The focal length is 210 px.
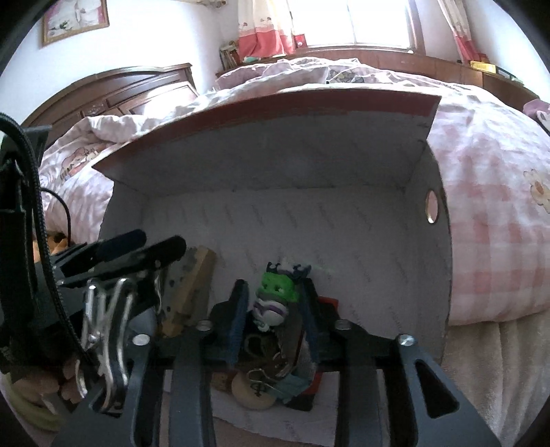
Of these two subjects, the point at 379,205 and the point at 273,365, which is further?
the point at 379,205

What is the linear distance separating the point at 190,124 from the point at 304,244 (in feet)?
0.35

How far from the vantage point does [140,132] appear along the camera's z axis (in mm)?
473

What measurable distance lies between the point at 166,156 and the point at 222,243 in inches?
3.27

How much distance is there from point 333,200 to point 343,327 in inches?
3.84

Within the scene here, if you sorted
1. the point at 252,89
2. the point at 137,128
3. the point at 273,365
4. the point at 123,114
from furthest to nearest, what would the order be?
1. the point at 123,114
2. the point at 137,128
3. the point at 252,89
4. the point at 273,365

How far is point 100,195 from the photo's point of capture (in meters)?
0.27

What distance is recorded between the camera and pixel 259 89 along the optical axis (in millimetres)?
357

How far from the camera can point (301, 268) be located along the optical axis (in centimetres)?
12.9

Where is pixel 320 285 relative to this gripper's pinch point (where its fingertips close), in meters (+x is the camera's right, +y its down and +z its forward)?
(0.029, 0.000, 0.006)

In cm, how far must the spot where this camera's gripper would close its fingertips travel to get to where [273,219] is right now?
5.6

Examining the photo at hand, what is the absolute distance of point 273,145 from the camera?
116 mm

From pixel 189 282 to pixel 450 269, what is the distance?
16.2 centimetres

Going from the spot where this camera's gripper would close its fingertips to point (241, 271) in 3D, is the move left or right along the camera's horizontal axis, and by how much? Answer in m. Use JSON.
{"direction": "left", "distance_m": 0.026}

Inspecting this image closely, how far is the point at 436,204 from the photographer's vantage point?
83 millimetres

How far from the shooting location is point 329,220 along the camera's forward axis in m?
0.15

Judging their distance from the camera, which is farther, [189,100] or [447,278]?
[189,100]

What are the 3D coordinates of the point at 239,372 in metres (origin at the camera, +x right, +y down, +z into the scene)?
(-0.022, 0.087, 0.108)

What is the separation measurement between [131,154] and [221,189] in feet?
0.29

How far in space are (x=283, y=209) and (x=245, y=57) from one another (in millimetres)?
2400

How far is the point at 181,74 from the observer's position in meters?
1.33

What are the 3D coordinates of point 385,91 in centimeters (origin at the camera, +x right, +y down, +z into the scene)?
(4.4, -5.6, 6.3)

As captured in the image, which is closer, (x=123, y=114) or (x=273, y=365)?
(x=273, y=365)

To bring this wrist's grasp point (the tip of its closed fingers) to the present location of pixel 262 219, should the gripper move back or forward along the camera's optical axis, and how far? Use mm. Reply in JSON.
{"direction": "forward", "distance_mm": 35}

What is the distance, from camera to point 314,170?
13.5 cm

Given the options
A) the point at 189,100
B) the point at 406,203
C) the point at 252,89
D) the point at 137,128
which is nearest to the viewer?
the point at 406,203

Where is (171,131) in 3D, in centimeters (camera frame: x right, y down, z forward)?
(-6.4, -6.1, 10.8)
